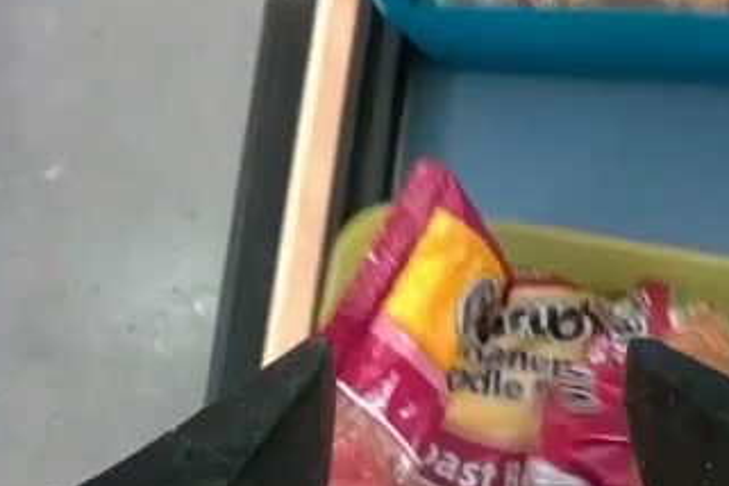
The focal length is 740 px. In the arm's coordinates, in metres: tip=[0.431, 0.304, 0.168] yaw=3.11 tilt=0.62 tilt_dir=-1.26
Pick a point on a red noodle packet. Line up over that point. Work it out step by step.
Red noodle packet: at (503, 439)
Where the gripper would land: (537, 388)
Offset right in the image ≈ -0.010 m
Offset up in the image ≈ -0.014 m
Image right, in the arm's axes = (cos(yaw), sin(yaw)) = (cos(3.11), sin(3.11)) = (-1.000, 0.032)
Image up, in the arm's axes = (-sin(yaw), cos(yaw)) = (-0.032, -1.000)
Move = offset right × image right + offset up × image up = -0.010 × (-1.000, 0.032) + (-0.014) × (-0.032, -1.000) = (0.010, 0.014) m
Goal = tip + move = (0.431, 0.304) + (0.010, 0.014) = (0.441, 0.318) m
Length of the move = √(0.010² + 0.014²) = 0.017 m
Already lined up (within 0.02 m)? 0.017 < 0.02, so yes
